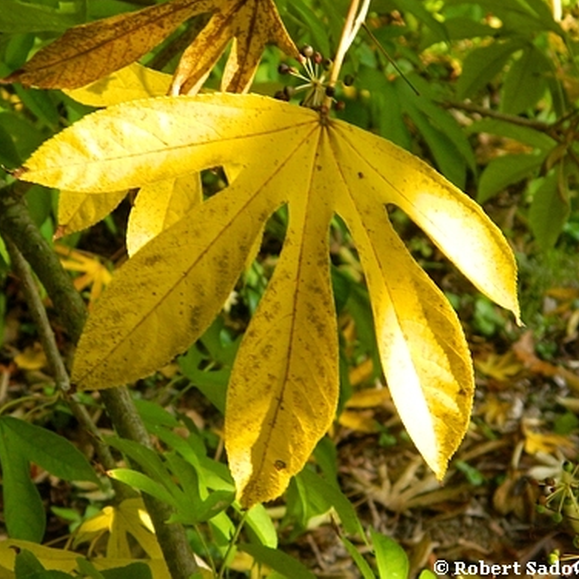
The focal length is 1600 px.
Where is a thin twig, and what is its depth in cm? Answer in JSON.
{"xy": [54, 353], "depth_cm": 91.5}
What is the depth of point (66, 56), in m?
0.648
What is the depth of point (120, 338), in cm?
61.8
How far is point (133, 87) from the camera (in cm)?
73.5
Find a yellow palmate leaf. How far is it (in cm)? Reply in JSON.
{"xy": [302, 274], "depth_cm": 63.3}
